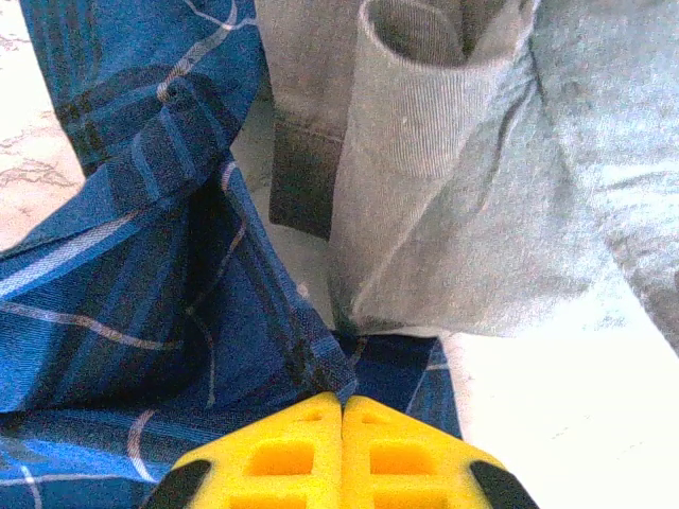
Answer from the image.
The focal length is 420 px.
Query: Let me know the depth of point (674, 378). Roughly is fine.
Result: around 9in
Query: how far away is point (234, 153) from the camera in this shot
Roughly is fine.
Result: around 9in
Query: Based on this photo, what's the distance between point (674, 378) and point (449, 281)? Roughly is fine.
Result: around 8in
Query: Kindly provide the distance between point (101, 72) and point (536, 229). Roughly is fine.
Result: around 6in
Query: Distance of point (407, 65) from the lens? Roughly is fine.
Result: around 3in
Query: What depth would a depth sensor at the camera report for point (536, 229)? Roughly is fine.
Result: around 5in
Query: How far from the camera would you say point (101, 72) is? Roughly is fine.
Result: around 5in
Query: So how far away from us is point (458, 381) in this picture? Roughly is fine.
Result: around 9in
